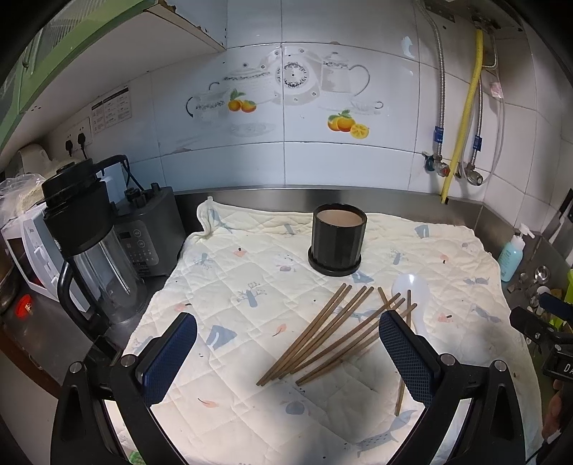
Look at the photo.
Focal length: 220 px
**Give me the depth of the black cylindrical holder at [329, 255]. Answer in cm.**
40.7 cm

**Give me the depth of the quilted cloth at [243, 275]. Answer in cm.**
42.9 cm

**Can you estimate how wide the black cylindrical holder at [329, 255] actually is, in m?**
0.095 m

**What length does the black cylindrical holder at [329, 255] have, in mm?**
152 mm

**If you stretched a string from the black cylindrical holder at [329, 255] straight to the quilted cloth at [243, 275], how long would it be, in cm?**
17.0 cm

